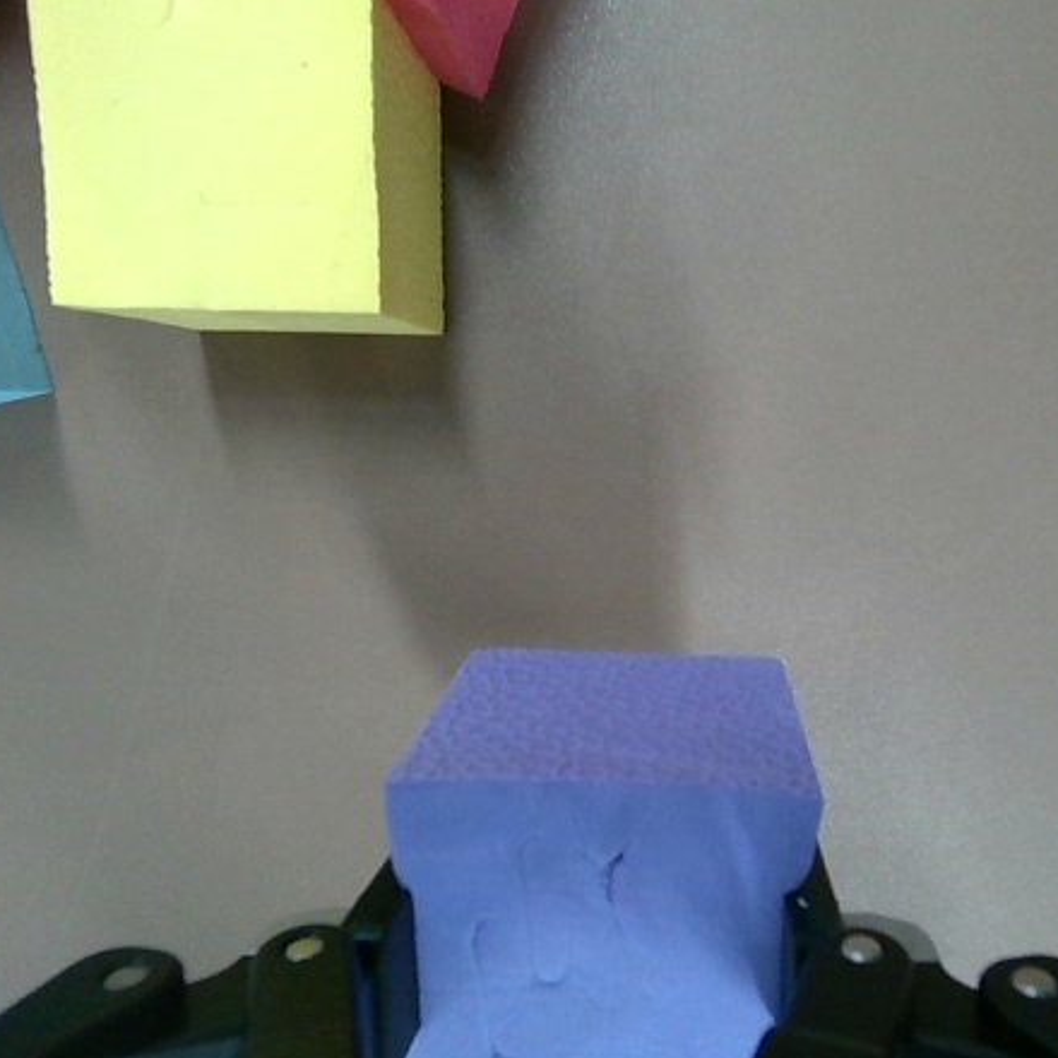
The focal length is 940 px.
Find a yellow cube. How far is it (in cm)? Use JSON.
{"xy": [232, 150], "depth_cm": 17.2}
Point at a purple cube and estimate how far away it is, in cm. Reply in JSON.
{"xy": [607, 910], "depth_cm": 12.7}
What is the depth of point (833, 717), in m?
0.255
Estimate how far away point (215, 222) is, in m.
0.174
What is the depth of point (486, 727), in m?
0.139
